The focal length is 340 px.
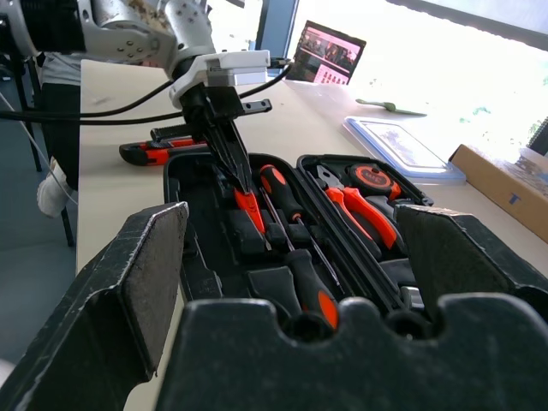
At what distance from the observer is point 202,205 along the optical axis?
317mm

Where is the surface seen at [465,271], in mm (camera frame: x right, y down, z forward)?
(40, 14, 68)

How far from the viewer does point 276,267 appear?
275 mm

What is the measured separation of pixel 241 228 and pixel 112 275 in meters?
0.23

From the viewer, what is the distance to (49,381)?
0.165ft

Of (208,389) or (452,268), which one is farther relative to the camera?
(452,268)

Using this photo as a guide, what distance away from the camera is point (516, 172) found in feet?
1.65

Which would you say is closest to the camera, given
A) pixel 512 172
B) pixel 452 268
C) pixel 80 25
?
pixel 452 268

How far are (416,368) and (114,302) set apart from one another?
0.158ft

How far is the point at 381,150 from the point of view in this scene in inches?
21.25

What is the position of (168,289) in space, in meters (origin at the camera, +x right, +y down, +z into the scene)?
(-0.024, 0.021, 0.080)

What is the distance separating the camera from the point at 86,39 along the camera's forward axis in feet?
1.00

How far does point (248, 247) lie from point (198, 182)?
10.6 centimetres

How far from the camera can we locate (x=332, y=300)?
241mm

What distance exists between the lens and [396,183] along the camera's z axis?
423 millimetres

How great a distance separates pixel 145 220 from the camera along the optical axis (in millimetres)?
75

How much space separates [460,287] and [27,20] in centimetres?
37.5

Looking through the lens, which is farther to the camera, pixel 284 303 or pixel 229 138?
pixel 229 138

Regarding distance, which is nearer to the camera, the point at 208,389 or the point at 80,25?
the point at 208,389

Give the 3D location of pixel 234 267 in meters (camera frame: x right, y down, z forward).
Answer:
(-0.027, 0.052, 0.262)

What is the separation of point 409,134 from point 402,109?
0.550ft

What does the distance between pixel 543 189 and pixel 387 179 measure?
0.24 metres

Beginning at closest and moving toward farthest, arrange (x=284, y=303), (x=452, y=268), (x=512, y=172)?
(x=452, y=268), (x=284, y=303), (x=512, y=172)
